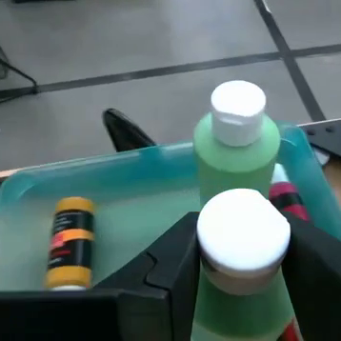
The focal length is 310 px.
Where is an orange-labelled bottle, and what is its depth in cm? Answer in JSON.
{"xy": [70, 240], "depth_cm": 26.2}
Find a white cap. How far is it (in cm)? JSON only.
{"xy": [243, 234], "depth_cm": 8.7}
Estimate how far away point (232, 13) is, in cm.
217.3
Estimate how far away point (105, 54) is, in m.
1.914
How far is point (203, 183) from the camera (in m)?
0.205
